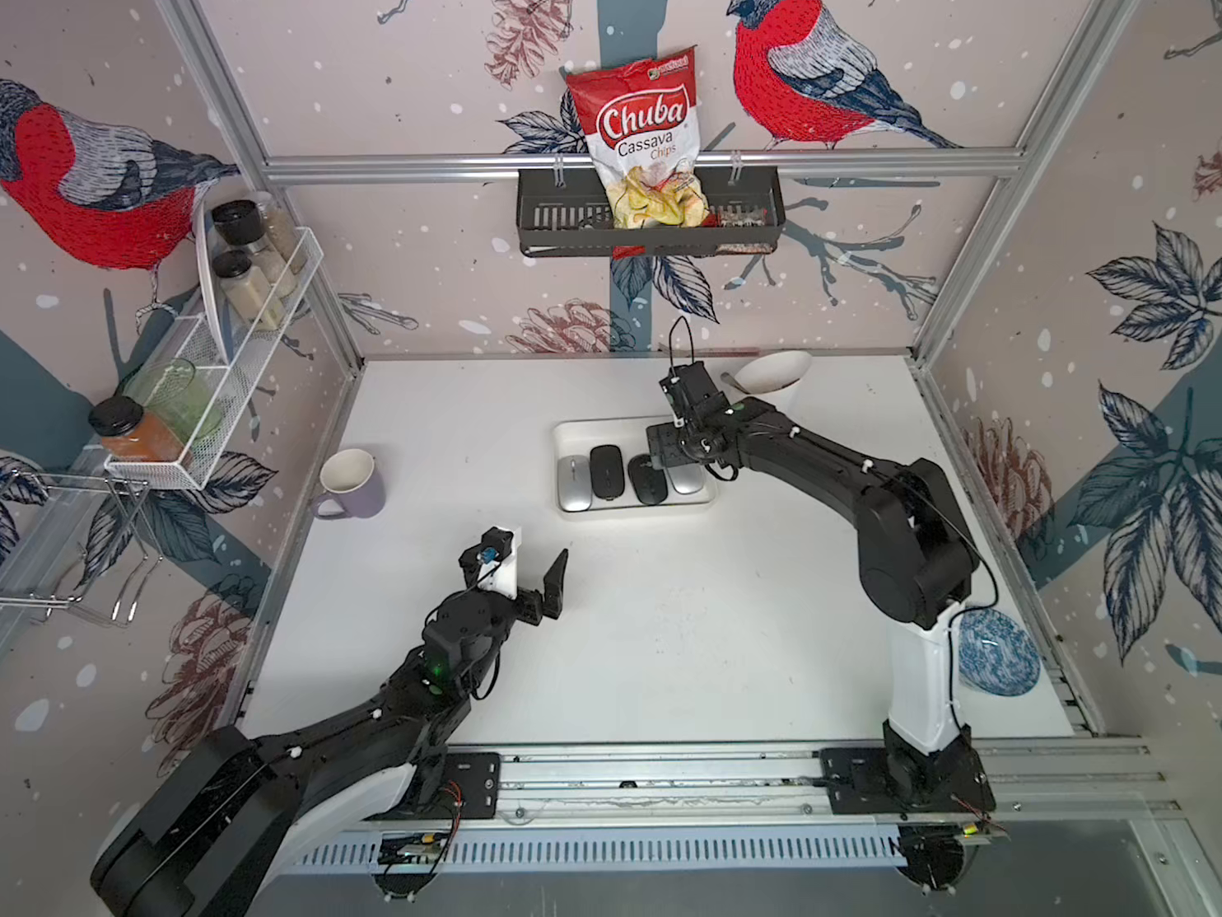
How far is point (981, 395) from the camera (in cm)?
111.0
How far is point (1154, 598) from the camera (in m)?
0.758
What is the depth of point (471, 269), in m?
1.130
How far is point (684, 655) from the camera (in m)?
0.850
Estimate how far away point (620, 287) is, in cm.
117.4
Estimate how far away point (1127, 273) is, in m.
0.780
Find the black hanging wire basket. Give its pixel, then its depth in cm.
(562, 212), 95.0 cm
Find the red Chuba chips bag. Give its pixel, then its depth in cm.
(652, 180), 86.7 cm
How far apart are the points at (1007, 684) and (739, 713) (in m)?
0.361
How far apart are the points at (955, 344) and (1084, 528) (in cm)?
43.3
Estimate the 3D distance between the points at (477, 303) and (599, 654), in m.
0.690
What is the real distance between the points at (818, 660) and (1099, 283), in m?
0.652
